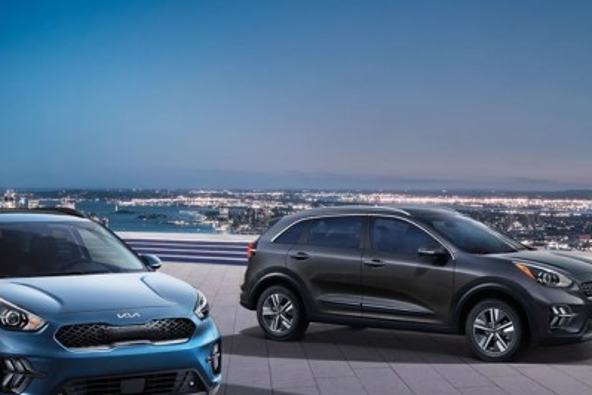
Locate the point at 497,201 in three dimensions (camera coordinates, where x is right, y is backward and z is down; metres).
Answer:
(3.59, -14.64, 0.07)

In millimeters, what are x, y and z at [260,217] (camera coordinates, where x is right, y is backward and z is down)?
(-881, -21177, 518)

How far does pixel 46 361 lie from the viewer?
589 cm

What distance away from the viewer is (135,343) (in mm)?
6188

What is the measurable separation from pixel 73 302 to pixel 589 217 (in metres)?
10.8

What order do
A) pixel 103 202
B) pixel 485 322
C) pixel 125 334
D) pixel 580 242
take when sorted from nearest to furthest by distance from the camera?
pixel 125 334
pixel 485 322
pixel 580 242
pixel 103 202

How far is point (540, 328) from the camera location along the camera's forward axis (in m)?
8.64

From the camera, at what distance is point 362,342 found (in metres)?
10.3

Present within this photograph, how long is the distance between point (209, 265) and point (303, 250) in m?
13.7

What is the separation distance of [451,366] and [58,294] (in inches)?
168

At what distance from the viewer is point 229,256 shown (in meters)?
25.1

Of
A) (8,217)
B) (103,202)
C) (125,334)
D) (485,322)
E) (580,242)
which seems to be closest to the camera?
(125,334)

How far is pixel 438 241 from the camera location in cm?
929

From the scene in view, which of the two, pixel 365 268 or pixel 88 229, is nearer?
pixel 88 229

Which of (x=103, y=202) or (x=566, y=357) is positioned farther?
(x=103, y=202)

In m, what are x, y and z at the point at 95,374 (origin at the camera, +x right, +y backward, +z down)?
(-1.40, -5.94, 1.25)

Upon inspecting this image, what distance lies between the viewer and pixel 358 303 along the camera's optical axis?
965 cm

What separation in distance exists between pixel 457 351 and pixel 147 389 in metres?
4.50

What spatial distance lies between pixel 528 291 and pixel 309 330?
139 inches

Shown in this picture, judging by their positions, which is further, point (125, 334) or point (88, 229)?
point (88, 229)

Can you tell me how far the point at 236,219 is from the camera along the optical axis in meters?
24.1

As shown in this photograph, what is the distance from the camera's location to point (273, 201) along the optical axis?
20.6 meters

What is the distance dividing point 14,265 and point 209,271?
47.1 ft
